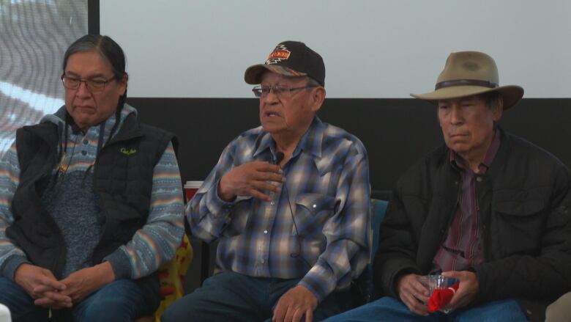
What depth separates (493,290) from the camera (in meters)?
5.21

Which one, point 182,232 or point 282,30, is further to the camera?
point 282,30

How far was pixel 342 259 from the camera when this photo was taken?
555 centimetres

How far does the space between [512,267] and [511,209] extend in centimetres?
24

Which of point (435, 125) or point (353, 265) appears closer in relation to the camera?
point (353, 265)

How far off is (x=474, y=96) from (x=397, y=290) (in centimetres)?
72

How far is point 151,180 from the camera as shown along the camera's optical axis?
6.03m

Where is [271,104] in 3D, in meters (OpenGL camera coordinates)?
(-0.05, 0.20, -6.05)

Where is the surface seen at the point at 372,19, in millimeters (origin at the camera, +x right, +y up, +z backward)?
(385, 622, -7457)

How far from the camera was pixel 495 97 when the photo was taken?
582 cm

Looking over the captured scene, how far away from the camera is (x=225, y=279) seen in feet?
19.2

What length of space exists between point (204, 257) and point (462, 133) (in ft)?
4.37

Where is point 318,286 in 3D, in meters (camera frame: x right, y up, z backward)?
(0.10, -0.40, -5.45)

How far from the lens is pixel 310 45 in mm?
7476

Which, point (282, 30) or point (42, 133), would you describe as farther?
point (282, 30)

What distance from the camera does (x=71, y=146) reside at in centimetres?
614

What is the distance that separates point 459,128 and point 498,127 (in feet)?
0.72

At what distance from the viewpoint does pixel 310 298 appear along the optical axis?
17.7ft

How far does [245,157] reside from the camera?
6.22 m

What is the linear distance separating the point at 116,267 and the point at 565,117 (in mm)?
2456

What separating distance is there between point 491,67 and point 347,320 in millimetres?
1076
